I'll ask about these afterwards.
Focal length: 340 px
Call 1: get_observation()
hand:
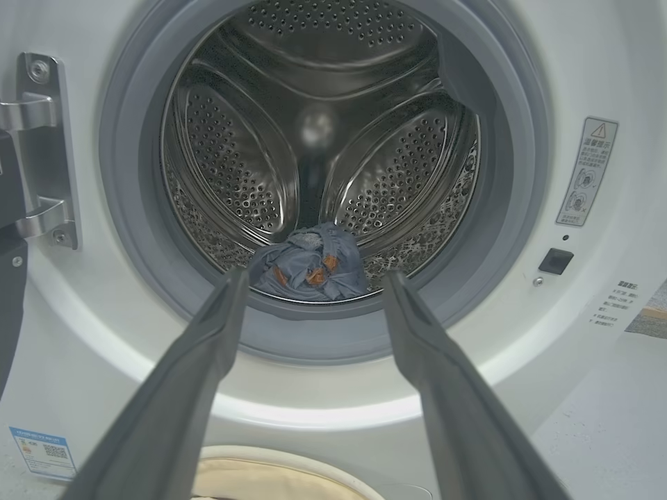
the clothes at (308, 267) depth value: 0.430 meters
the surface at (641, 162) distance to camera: 0.236 meters
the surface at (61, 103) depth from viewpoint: 0.203 meters
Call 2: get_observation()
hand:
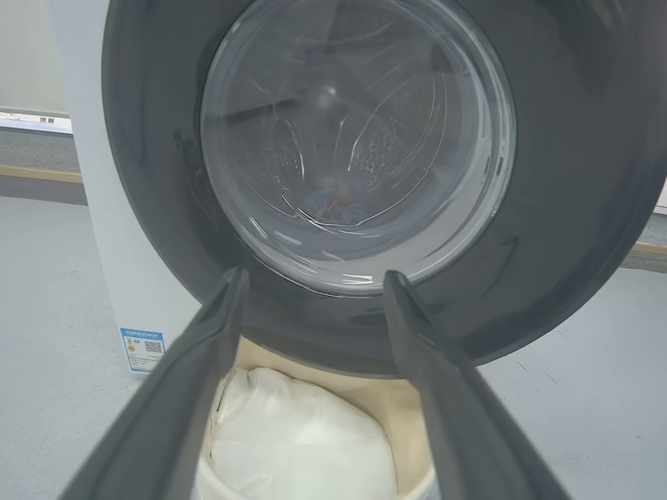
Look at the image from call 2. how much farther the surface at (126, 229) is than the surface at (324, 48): 0.082 meters
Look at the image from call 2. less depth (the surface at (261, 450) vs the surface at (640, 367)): the surface at (261, 450)
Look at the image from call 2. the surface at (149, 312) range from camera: 0.511 meters
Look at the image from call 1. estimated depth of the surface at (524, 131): 0.227 meters
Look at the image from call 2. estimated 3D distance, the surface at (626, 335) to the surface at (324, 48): 1.130 meters
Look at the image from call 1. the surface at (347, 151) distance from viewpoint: 0.569 meters
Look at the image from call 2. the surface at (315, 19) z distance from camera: 0.319 meters
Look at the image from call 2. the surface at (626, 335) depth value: 0.960 meters
